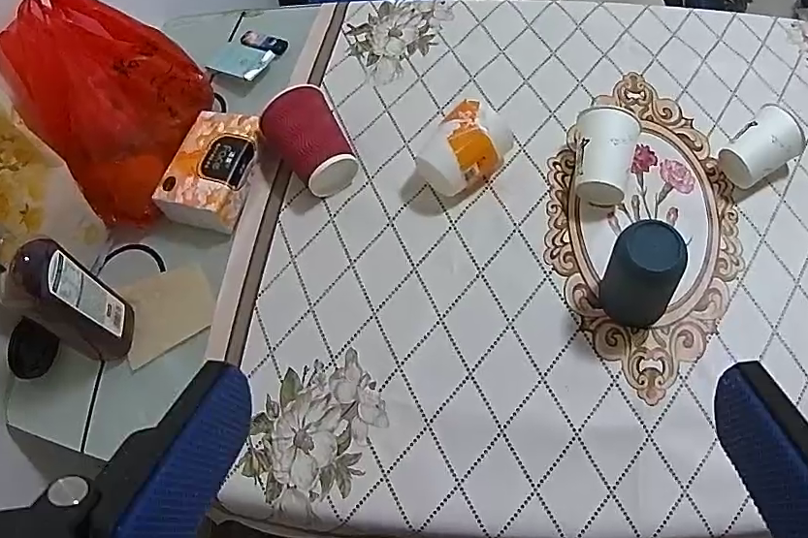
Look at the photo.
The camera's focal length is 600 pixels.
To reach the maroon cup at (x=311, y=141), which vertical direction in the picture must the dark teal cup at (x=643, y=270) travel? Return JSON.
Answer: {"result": "up"}
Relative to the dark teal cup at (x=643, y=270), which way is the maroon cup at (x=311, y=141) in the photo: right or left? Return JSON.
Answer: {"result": "left"}
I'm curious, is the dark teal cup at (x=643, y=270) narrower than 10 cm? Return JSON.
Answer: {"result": true}
